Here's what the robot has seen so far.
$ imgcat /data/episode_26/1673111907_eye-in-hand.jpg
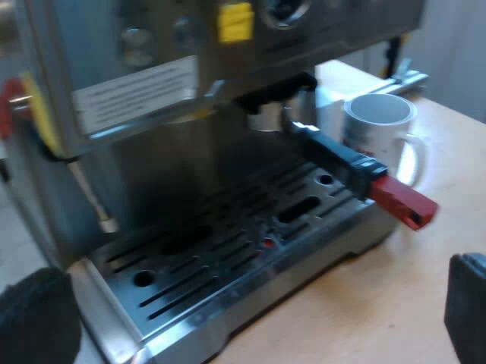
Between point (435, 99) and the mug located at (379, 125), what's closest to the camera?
mug located at (379, 125)

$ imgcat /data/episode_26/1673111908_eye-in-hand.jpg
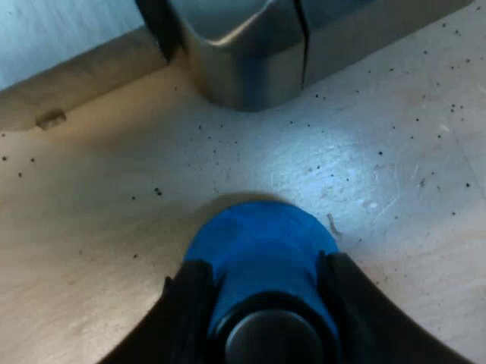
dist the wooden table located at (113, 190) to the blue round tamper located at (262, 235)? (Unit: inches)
2.0

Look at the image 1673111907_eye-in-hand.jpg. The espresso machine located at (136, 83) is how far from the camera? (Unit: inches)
9.6

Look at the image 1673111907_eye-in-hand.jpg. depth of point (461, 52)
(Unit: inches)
50.5

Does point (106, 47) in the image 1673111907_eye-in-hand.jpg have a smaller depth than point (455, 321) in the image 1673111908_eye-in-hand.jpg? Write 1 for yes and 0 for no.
0

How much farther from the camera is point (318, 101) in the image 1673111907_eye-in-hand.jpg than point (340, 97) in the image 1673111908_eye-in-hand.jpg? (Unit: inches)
17.4

